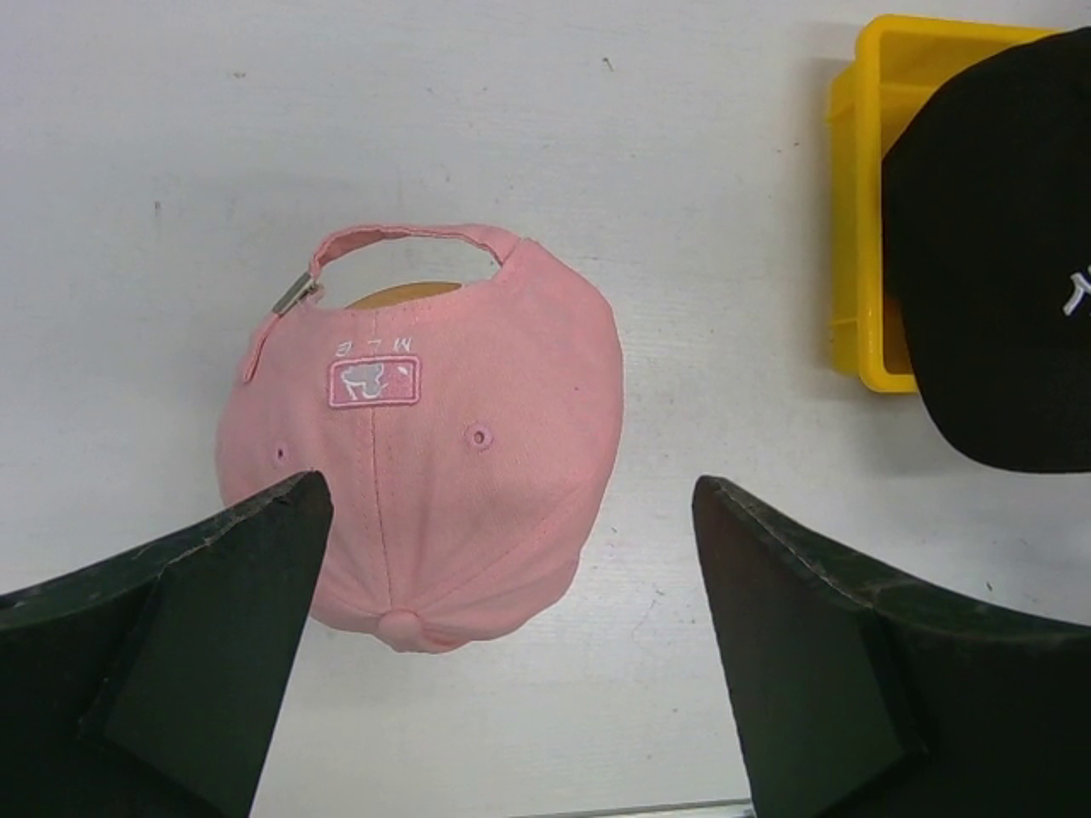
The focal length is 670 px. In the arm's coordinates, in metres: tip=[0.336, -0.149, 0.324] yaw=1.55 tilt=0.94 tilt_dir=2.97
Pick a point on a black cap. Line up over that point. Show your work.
Black cap: at (986, 174)
Where the gripper would land: (472, 474)
Error right in the image ~ 0.310 m
Error up in the image ~ 0.166 m
Image right, in the arm's axes = (cos(yaw), sin(yaw)) = (cos(1.55), sin(1.55)) = (0.021, 1.000)
Image up, in the arm's axes = (-sin(yaw), cos(yaw)) = (-1.000, 0.021)
Move = error right * image right + error up * image up = 0.310 * (0.021, 1.000) + 0.166 * (-1.000, 0.021) = (-0.159, 0.313) m
New position = tip + move = (0.336, -0.149) + (-0.159, 0.313) = (0.177, 0.164) m
Distance to move = sqrt((-0.159)**2 + 0.313**2) = 0.351 m
Lined up before moving (within 0.02 m)? 0.351 >= 0.02, so no
